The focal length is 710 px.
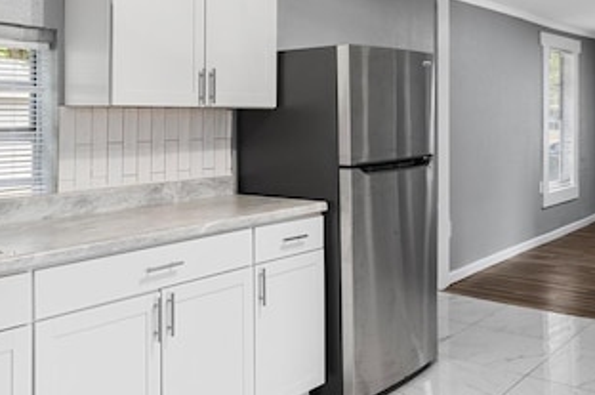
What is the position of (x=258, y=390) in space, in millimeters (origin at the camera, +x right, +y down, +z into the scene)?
(-147, 756, 2946)

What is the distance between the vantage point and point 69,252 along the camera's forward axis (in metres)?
2.25

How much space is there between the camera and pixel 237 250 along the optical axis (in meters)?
2.82

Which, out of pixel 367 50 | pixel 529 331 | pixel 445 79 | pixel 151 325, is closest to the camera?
pixel 151 325

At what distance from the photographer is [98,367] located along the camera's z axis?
2365 mm

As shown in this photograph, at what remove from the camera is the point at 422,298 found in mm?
3591

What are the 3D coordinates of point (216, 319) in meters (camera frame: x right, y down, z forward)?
(-0.29, 0.45, 2.74)

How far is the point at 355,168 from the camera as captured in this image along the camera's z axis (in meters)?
3.13

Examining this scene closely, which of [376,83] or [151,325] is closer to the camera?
[151,325]

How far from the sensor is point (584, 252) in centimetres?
634

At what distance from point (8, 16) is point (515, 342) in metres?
3.08

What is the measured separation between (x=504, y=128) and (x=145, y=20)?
4.04m

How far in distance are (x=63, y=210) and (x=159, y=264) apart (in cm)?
63

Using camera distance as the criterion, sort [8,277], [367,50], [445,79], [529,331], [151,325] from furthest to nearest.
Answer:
[445,79]
[529,331]
[367,50]
[151,325]
[8,277]

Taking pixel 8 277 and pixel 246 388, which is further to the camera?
pixel 246 388

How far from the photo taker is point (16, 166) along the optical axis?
2847 mm

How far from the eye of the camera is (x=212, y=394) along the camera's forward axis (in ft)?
9.03

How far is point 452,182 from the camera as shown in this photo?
17.4ft

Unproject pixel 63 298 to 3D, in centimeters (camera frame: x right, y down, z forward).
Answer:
(-70, 30, 226)

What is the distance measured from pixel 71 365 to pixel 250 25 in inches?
64.8

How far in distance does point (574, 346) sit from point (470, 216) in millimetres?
1772

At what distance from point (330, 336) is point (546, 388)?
3.52 ft

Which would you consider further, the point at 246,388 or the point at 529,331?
the point at 529,331
